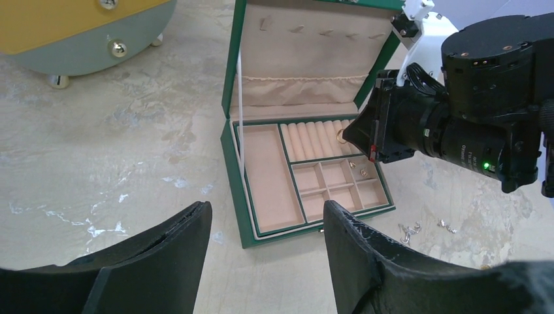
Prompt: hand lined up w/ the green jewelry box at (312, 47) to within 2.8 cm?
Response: no

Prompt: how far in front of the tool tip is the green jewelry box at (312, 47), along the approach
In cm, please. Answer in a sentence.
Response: Looking down the gripper's axis, the fingertips are behind the green jewelry box at (312, 47) by 26.8 cm.

